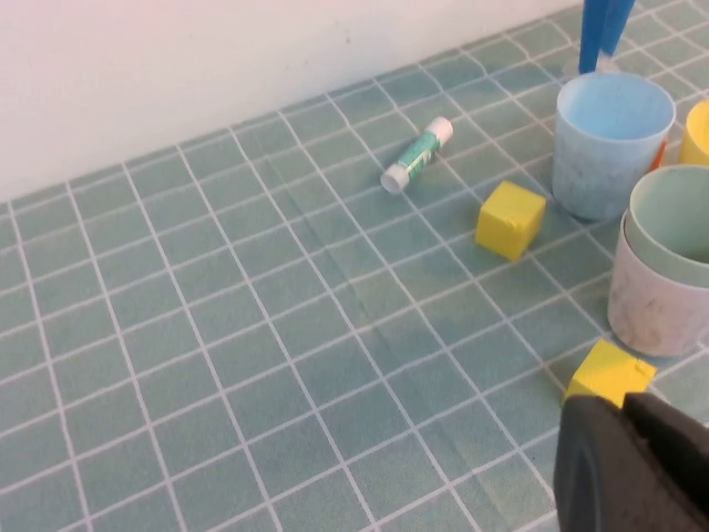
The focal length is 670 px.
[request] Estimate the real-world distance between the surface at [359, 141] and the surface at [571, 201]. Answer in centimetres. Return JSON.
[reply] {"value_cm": 18.9}
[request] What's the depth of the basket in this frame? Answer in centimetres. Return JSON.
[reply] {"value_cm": null}
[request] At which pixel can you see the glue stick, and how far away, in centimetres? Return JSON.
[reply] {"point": [418, 155], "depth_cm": 54.9}
